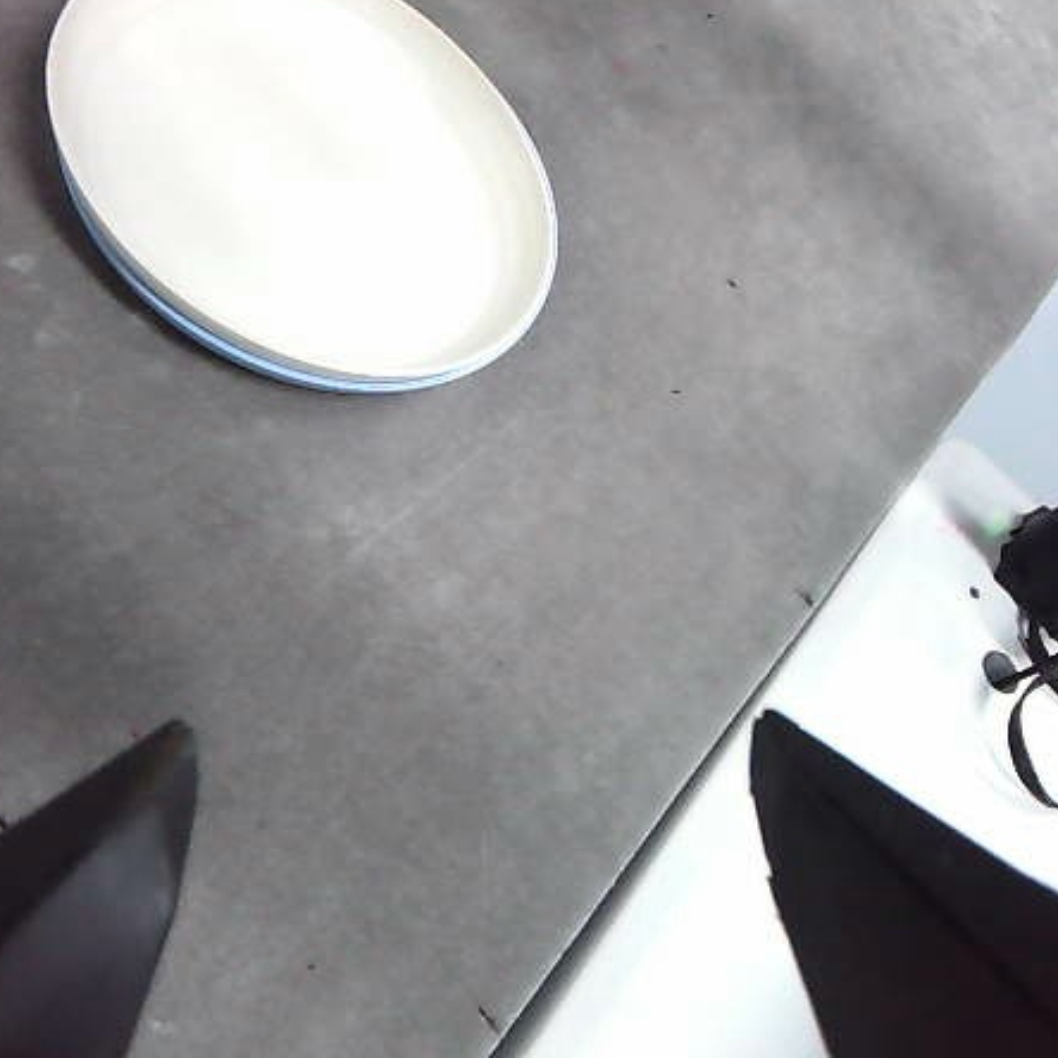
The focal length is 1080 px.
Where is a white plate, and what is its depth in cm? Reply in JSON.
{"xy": [299, 163], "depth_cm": 44.6}
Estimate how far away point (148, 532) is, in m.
0.36
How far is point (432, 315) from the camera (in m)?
0.44
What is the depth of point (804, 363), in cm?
52.6
